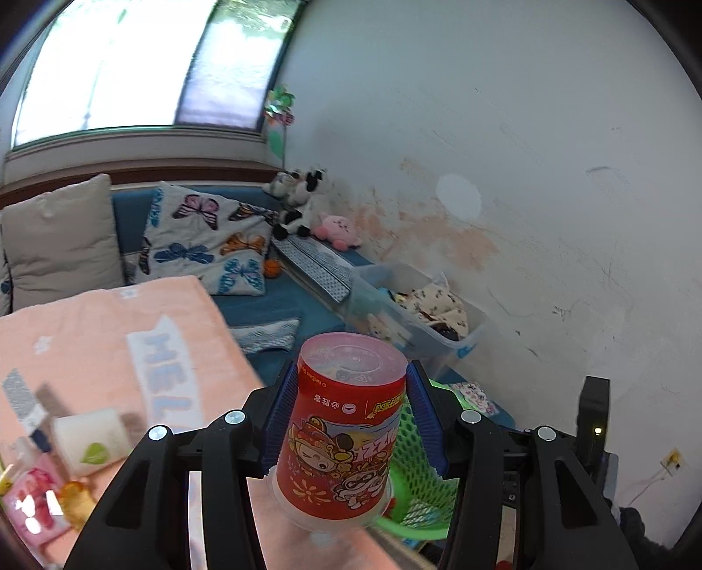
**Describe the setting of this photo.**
It is a lived-in room with a blue sofa under a bright window, a table with a pink cloth and a scuffed, stained wall.

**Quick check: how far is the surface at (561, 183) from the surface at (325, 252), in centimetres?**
roughly 95.3 cm

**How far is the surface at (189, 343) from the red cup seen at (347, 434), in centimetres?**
roughly 35.0 cm

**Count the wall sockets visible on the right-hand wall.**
One.

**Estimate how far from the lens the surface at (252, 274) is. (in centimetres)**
roughly 107.7 cm

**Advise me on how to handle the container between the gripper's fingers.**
Hold it upright by its sides with a gentle, even grip so that it doesn't get crushed or slip.

